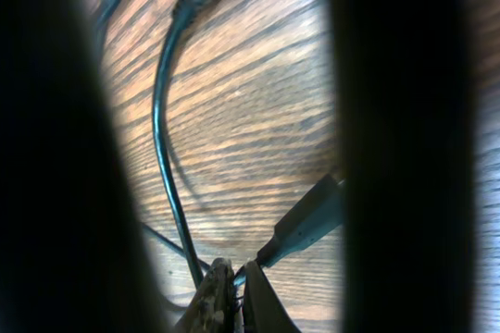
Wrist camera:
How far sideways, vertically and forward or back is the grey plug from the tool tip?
2.5 cm to the right, then 0.5 cm up, then 2.2 cm forward.
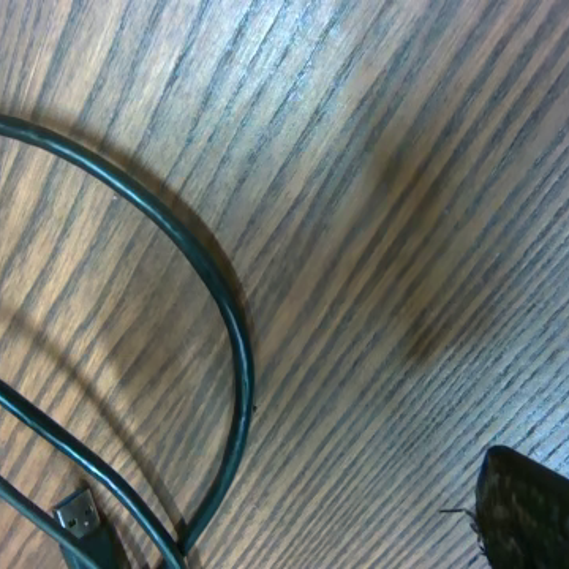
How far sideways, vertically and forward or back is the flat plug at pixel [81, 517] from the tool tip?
4.8 cm to the left, then 6.6 cm down, then 4.6 cm forward.
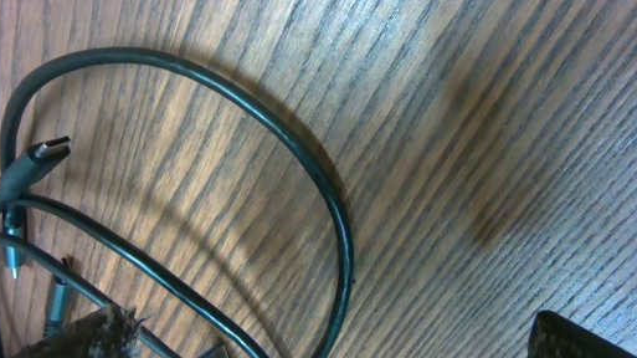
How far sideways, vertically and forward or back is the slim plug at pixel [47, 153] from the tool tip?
9.3 cm to the left, then 2.6 cm up, then 4.9 cm forward.
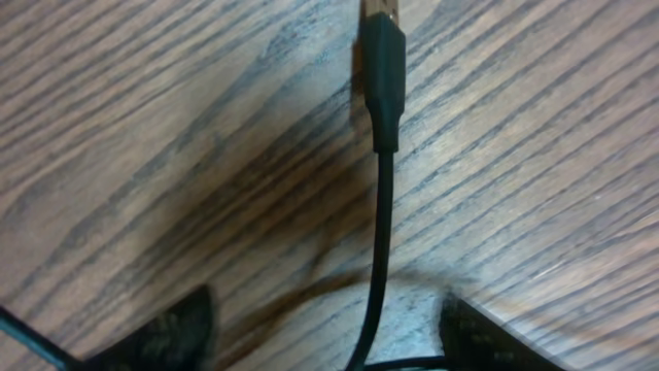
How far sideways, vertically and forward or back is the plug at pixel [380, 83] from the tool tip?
1.4 cm to the right, then 5.7 cm up, then 2.4 cm forward.
